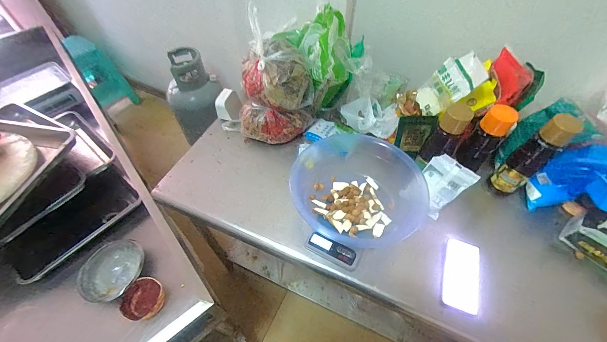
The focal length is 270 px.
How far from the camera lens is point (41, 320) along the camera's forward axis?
775 mm

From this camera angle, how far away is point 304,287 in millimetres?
1137

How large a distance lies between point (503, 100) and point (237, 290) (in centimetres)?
116.1

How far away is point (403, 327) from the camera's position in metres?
1.07

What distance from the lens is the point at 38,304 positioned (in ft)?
2.52

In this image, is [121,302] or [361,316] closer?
[121,302]

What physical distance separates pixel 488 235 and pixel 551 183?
21.2cm

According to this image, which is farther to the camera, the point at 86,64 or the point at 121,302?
the point at 86,64

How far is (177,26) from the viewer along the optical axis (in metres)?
0.99

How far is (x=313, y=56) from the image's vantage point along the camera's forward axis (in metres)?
0.74

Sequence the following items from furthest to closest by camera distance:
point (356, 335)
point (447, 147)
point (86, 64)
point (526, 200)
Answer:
point (356, 335) > point (86, 64) > point (526, 200) > point (447, 147)

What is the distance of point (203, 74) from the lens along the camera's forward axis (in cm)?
112.3

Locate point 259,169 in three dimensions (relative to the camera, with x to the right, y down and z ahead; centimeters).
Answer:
(-12.7, -0.4, 78.6)

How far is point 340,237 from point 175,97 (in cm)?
88.7

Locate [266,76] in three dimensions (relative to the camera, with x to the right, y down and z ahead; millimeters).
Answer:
(-96, -242, 706)

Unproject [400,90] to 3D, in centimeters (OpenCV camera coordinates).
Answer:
(29.9, -24.8, 84.6)

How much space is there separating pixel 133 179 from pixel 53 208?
0.20 metres

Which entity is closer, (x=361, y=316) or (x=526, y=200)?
(x=526, y=200)

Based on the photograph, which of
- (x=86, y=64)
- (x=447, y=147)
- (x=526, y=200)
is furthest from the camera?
(x=86, y=64)

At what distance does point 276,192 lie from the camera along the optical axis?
30.60 inches

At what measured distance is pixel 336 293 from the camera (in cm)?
111.7

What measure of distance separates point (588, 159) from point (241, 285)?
121.7 cm

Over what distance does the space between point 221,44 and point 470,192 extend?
106.4 centimetres
